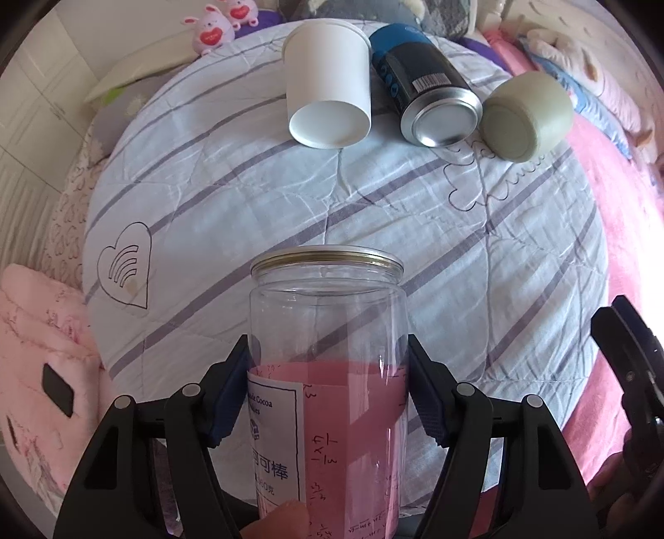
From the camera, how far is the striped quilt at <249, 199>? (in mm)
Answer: 154 millimetres
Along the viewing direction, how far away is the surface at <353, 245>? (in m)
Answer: 0.148 metres
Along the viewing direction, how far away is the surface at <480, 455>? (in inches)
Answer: 1.7 inches
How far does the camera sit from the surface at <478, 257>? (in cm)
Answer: 14.4 centimetres
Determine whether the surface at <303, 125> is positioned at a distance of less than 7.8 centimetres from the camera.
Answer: no
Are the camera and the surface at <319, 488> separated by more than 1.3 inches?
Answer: yes
